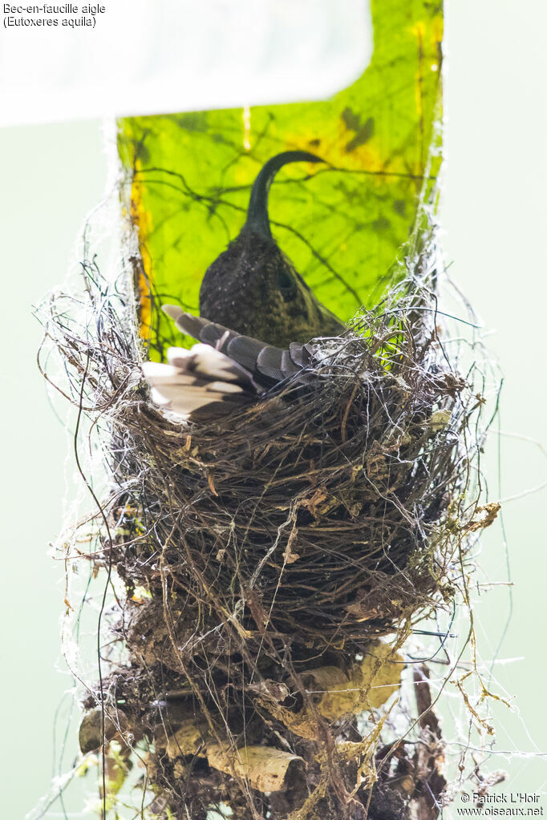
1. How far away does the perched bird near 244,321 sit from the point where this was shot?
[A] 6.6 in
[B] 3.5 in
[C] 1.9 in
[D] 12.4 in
D
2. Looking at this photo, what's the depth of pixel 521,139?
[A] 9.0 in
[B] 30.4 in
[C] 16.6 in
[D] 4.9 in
C
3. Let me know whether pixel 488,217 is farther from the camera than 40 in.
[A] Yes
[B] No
B
